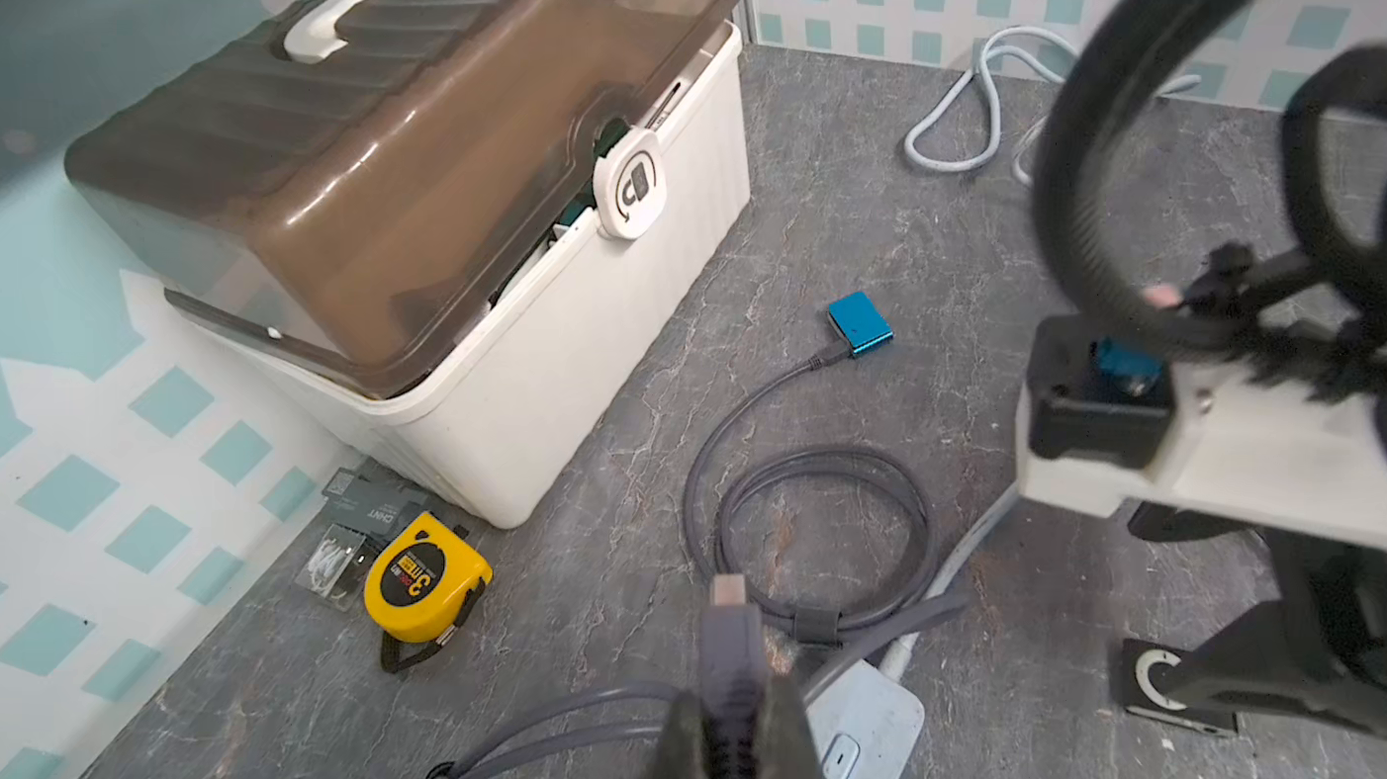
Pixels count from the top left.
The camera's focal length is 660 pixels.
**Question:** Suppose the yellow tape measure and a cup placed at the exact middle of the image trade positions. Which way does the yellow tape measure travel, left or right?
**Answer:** right

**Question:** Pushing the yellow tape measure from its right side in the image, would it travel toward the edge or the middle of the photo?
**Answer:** the edge

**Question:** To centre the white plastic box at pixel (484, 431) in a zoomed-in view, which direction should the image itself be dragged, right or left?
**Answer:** right

